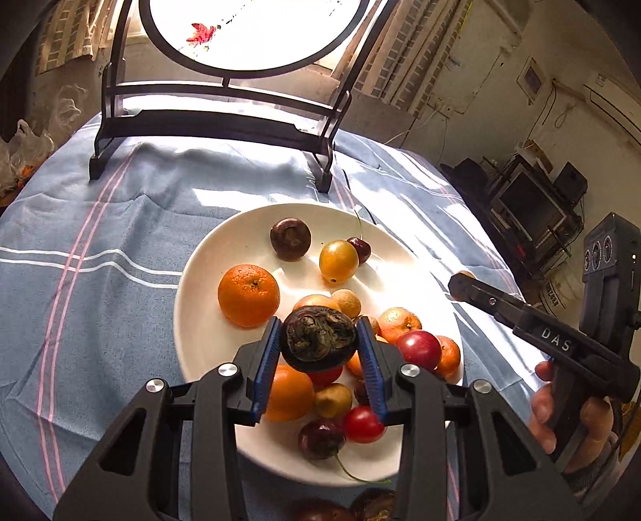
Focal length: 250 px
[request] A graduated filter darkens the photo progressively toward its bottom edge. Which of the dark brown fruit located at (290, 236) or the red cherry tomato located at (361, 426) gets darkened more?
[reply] the red cherry tomato
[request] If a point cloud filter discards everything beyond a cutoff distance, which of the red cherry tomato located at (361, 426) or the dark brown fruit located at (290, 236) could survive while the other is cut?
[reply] the red cherry tomato
